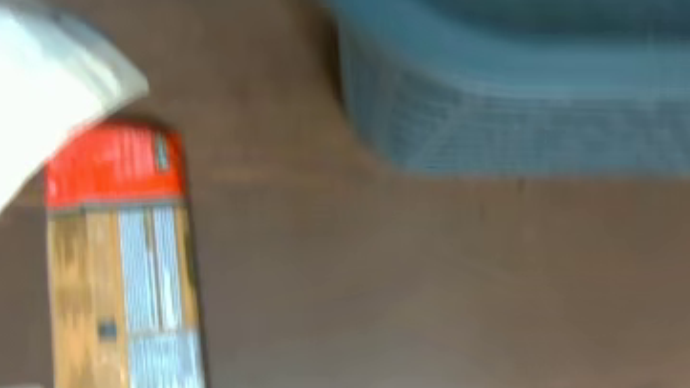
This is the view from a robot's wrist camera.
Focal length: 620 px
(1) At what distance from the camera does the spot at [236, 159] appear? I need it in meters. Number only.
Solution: 0.441
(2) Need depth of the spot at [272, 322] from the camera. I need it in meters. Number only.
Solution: 0.418
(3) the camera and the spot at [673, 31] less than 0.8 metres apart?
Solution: yes
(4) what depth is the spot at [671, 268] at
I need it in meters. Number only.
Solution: 0.451
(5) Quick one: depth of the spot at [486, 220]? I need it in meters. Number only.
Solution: 0.447
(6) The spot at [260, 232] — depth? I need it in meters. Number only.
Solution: 0.431
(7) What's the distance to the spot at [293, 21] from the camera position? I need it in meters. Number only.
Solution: 0.468
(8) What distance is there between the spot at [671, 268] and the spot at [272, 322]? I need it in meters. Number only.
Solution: 0.300
